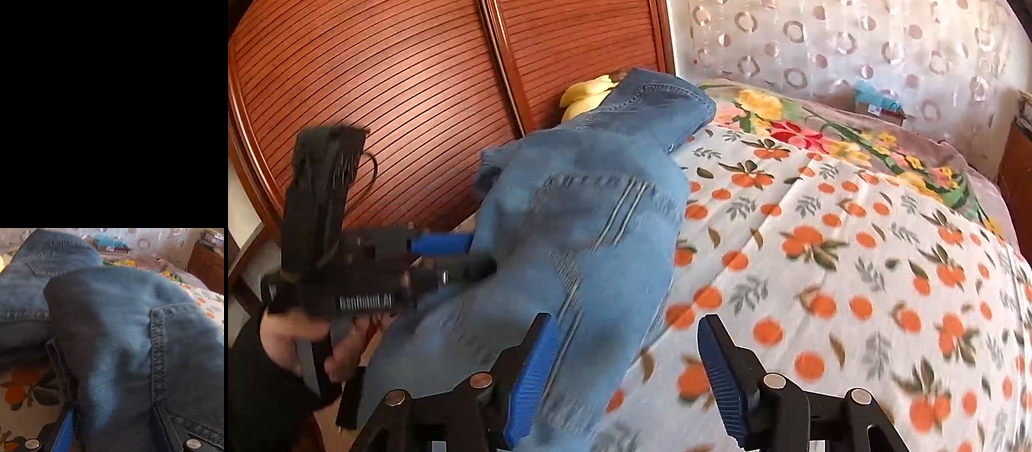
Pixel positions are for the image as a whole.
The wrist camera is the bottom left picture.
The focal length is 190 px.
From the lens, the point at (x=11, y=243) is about 1.581m away.
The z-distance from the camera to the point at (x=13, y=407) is 0.118m.
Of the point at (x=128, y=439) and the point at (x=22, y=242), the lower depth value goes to the point at (x=128, y=439).
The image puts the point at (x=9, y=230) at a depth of 1.487m.
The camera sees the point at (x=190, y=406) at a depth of 0.097m.
